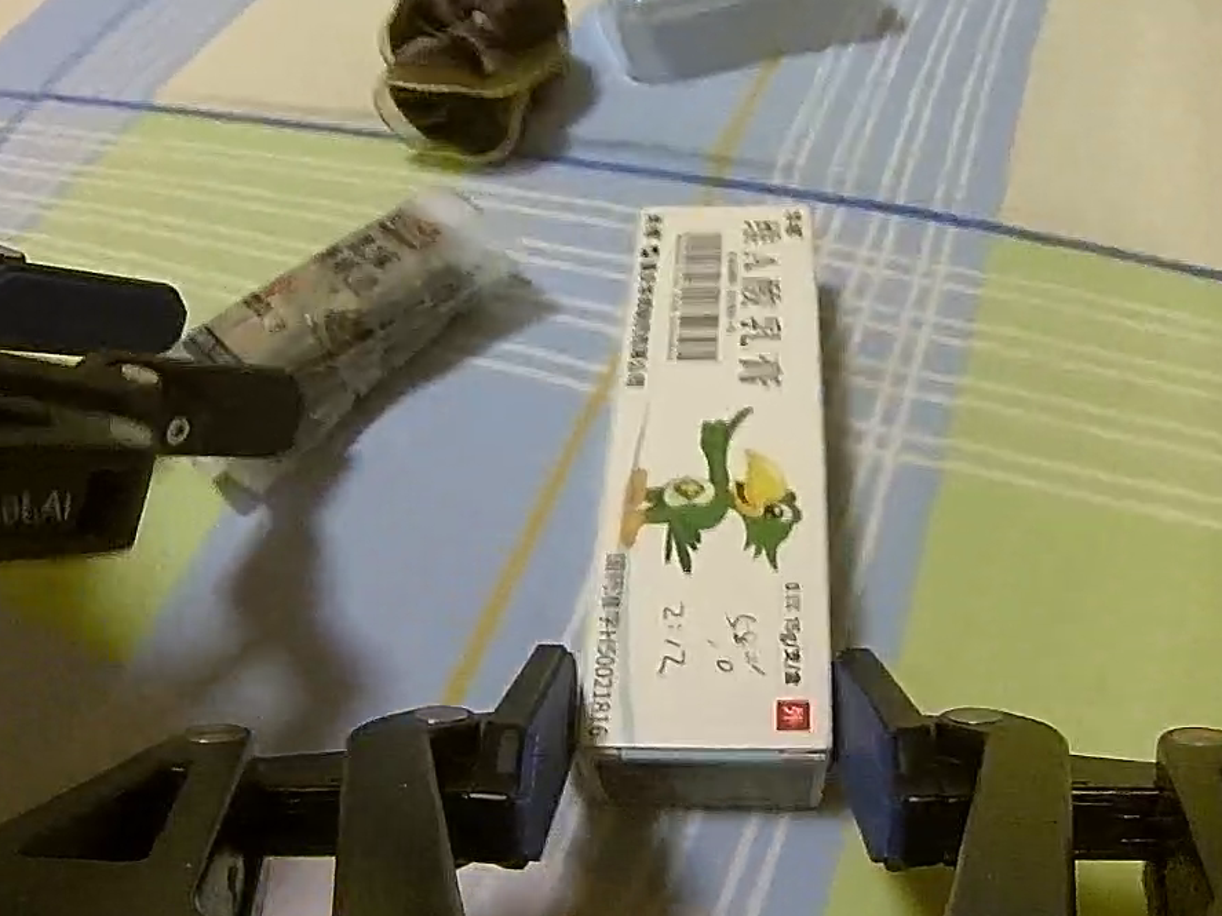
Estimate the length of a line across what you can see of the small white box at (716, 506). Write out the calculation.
Physical size ≈ 3.3 cm
Opposite edges: (600, 508), (823, 505)
Apparent size = sqrt((823 - 600)^2 + (508 - 505)^2) = 223 px
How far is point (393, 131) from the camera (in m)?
0.299
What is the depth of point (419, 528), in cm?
21.0
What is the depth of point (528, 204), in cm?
27.2
